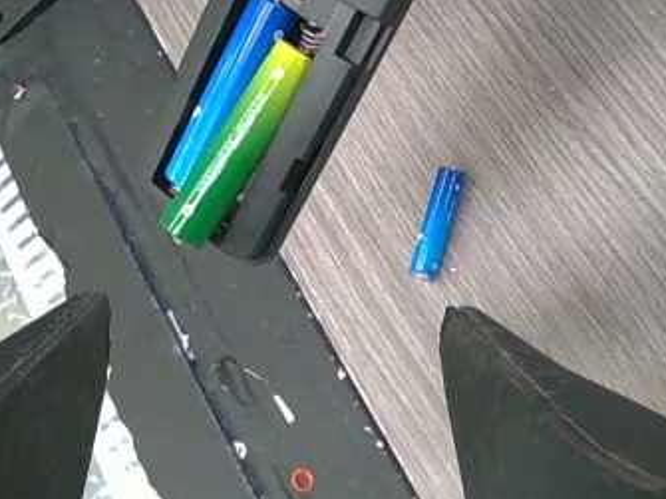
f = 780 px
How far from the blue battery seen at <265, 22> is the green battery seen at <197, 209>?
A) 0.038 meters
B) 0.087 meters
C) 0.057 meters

A

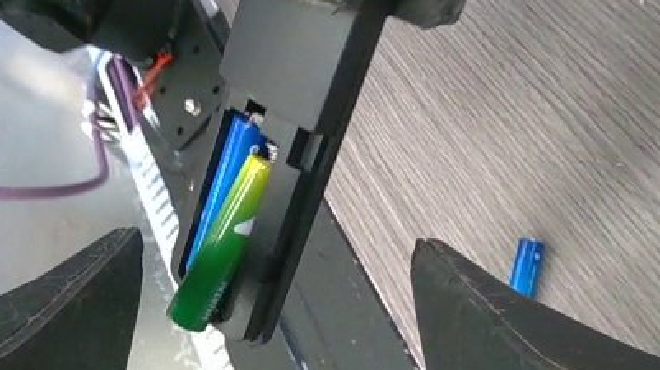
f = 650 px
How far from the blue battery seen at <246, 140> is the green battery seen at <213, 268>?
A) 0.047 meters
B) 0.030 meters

B

